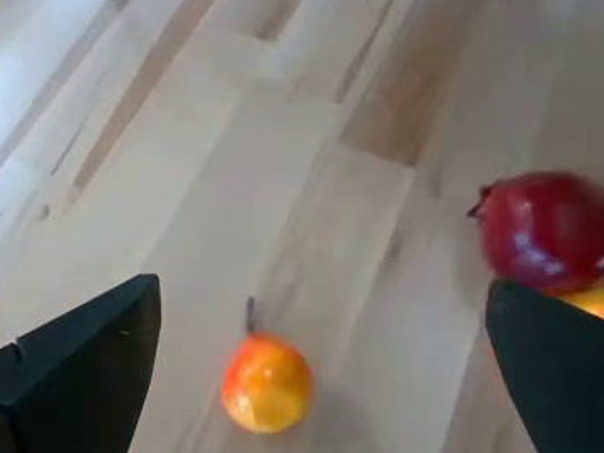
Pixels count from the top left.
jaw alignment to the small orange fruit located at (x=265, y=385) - 1 inch left and 2 inches down
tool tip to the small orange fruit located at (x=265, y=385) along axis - 2 inches
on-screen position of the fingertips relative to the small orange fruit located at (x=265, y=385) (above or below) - above
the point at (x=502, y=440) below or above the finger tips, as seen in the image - below
